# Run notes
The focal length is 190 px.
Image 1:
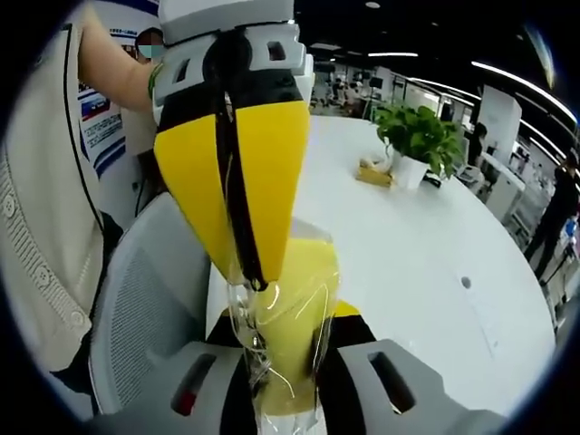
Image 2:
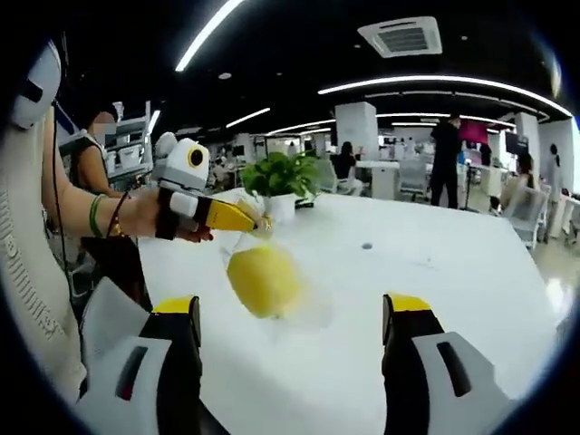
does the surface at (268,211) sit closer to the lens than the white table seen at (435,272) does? no
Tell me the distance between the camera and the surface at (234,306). roughly 39.4 cm
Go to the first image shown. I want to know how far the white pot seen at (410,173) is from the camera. roughly 58.6 cm
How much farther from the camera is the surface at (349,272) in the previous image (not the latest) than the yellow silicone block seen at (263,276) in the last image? 20.4 cm
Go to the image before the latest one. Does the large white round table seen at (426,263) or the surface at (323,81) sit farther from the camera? the surface at (323,81)
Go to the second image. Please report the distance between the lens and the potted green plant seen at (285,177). roughly 81.4 cm
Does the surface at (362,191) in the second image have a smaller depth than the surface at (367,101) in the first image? yes
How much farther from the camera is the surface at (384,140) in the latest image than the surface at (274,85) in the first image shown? 506.3 cm
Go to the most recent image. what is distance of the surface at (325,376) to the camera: roughly 21.5 cm
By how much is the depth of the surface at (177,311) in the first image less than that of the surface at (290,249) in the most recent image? 38.0 cm
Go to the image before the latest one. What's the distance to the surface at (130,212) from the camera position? roughly 142.4 cm
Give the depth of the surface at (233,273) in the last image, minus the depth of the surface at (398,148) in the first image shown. -39.3 cm
